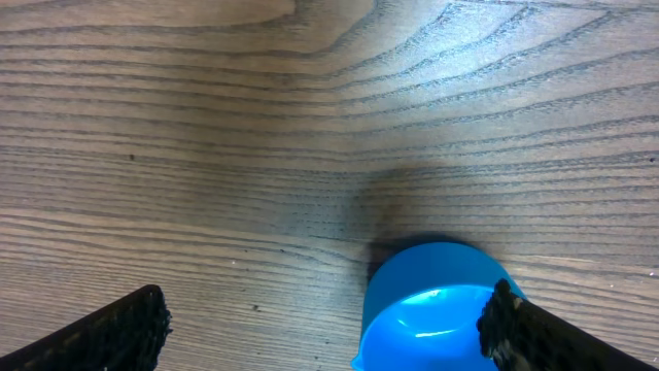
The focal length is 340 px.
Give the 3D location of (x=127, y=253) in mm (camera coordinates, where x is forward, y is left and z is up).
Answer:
(206, 127, -41)

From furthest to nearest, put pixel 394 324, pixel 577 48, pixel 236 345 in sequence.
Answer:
pixel 236 345 > pixel 394 324 > pixel 577 48

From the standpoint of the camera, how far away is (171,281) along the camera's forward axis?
21.2 centimetres

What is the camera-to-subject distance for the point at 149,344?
0.288ft

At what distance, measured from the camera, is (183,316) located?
222 millimetres

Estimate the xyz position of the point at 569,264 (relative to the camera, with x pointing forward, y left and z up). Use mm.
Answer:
(181, -131, -43)

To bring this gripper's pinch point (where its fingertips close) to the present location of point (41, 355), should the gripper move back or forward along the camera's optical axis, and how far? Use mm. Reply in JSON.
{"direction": "back", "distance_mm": 37}

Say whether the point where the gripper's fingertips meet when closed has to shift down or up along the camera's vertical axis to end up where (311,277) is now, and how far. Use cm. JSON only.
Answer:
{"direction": "down", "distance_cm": 2.1}

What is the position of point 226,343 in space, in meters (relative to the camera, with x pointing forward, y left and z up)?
(0.228, 0.072, -0.108)

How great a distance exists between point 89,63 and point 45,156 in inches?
2.51

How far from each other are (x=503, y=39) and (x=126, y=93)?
7.13 inches

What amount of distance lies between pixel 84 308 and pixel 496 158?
277 mm

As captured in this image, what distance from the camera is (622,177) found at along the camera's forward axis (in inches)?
6.34

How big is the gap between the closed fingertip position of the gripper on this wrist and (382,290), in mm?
74

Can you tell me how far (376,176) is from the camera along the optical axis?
17.3cm

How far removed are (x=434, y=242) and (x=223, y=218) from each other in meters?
0.12

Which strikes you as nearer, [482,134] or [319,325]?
[482,134]

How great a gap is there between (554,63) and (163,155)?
195mm

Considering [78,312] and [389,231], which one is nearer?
[389,231]

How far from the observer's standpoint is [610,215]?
169mm

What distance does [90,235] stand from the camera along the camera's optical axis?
0.20 m

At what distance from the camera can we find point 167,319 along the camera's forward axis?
0.10m

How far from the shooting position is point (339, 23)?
0.484ft

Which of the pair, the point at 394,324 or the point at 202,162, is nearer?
the point at 202,162

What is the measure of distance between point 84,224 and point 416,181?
0.20 meters

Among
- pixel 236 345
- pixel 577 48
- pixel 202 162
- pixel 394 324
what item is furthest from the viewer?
pixel 236 345

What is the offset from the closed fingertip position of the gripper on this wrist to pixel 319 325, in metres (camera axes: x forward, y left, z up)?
(0.119, 0.006, -0.055)
